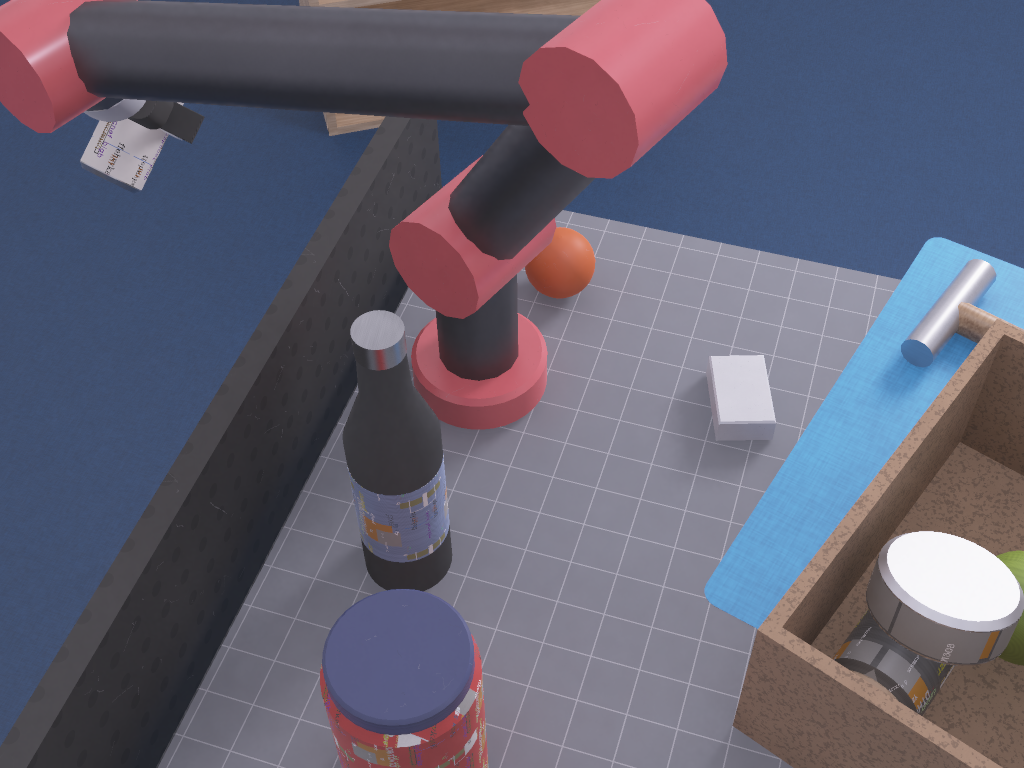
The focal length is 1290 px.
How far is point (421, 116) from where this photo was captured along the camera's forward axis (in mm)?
735

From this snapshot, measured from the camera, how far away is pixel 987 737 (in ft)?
2.617

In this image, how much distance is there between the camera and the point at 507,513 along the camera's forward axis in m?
0.915

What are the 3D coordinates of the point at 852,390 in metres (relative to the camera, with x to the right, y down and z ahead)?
(0.259, 0.005, 0.983)

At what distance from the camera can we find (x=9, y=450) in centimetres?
204.7

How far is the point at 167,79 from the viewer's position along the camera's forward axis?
77.2 centimetres

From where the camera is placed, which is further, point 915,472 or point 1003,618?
point 915,472

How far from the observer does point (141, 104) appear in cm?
94.3

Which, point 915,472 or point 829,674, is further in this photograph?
point 915,472

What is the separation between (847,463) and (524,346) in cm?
25.1

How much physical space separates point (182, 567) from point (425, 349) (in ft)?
0.828

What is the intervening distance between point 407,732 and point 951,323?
22.14 inches

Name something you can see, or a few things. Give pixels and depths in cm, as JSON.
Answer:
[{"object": "hammer", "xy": [953, 315], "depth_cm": 99.8}, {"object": "ball", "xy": [562, 265], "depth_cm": 100.8}]

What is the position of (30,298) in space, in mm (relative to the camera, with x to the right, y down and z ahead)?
(-843, -150, 2263)

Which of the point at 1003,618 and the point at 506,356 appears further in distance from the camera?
the point at 506,356

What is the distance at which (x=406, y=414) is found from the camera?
0.753 meters

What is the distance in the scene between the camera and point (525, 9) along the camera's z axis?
99.96 inches

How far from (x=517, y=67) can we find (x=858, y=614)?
42.7cm
